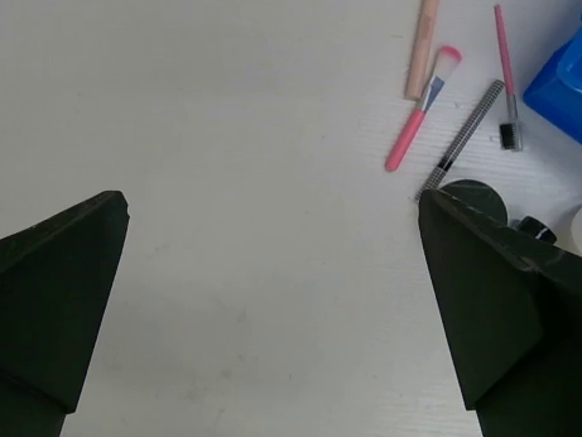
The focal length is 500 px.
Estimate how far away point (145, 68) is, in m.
0.468
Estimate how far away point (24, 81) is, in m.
0.478
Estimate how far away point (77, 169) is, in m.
0.461
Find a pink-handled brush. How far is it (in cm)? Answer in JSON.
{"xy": [448, 57], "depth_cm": 44.3}
